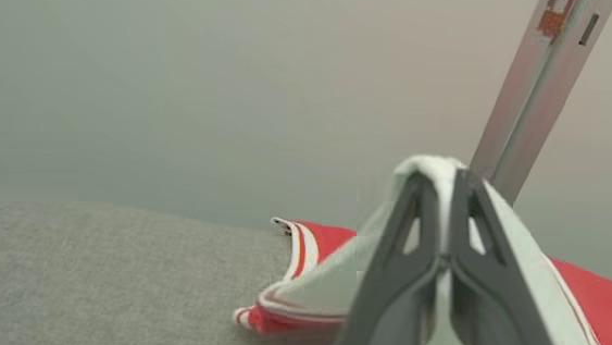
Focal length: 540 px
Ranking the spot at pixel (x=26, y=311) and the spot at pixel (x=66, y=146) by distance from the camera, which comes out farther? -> The spot at pixel (x=66, y=146)
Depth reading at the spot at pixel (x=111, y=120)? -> 23.6 in
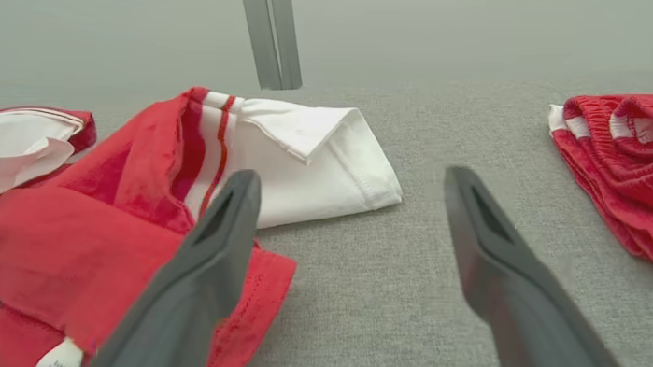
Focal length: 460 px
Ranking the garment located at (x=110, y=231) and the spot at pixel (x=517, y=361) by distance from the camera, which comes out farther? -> The garment located at (x=110, y=231)
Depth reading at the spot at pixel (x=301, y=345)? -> 8.8 in
